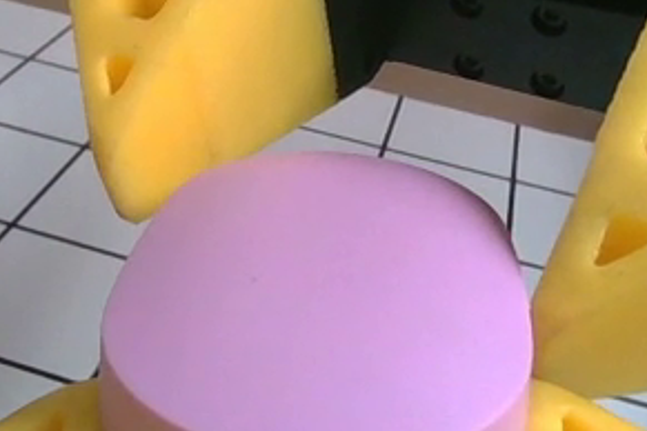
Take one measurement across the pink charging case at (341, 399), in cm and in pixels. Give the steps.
Physical span ≈ 3.5 cm
Opposite edges: (101, 399), (525, 399)
Span in pixels = 525 - 101 = 424 px
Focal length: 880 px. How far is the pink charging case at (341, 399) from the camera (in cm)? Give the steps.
Depth = focal length × physical span / span in pixels = 880 × 3.5 / 424 = 7.3 cm
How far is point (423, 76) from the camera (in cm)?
80.6
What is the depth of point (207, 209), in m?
0.09
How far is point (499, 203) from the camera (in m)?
0.62
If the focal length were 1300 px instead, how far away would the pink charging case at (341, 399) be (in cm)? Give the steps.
Depth = focal length × physical span / span in pixels = 1300 × 3.5 / 424 = 10.7 cm
